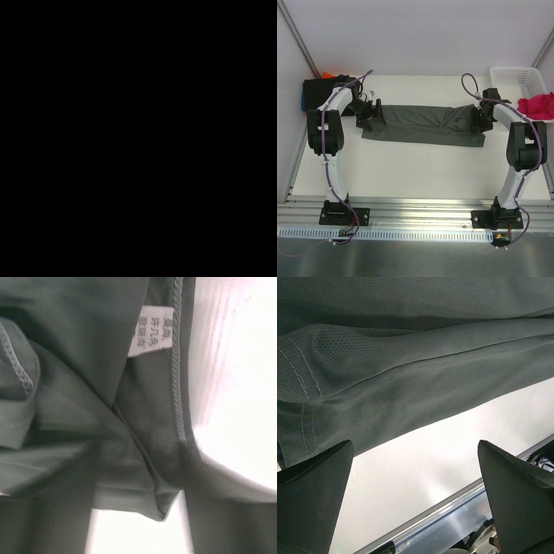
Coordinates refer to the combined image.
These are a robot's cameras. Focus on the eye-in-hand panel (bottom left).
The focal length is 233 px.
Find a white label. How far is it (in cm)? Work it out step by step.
Pixel: (152, 330)
Edge pixels: (135, 331), (172, 332)
Apparent size = √((172 − 135)² + (332 − 331)²) = 37 px
Actual size ≈ 2.0 cm
Distance from the camera = focal length × actual size / apparent size = 233 × 2.0 / 37 = 12.6 cm
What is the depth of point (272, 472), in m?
0.194
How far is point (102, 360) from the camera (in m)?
0.135
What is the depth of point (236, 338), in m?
0.152
